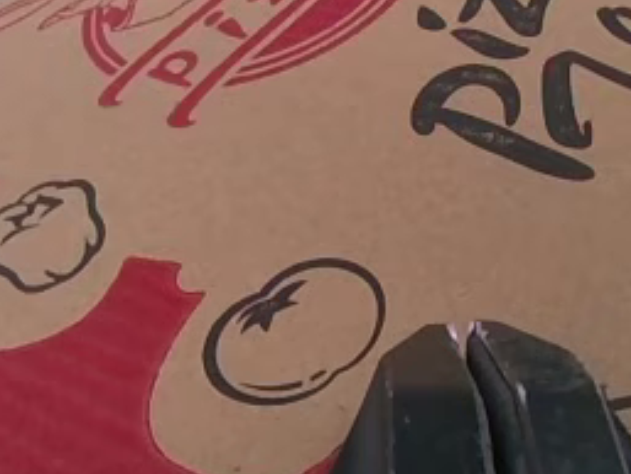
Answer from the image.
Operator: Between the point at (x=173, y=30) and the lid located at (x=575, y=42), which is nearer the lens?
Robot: The lid located at (x=575, y=42).
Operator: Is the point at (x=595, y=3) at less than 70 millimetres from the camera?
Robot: No.
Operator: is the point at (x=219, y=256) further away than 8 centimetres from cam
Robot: Yes.
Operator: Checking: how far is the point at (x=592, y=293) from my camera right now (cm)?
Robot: 10.8 centimetres.
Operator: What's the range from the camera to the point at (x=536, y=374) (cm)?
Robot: 8.6 centimetres.
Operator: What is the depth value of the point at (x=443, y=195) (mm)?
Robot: 127 millimetres.
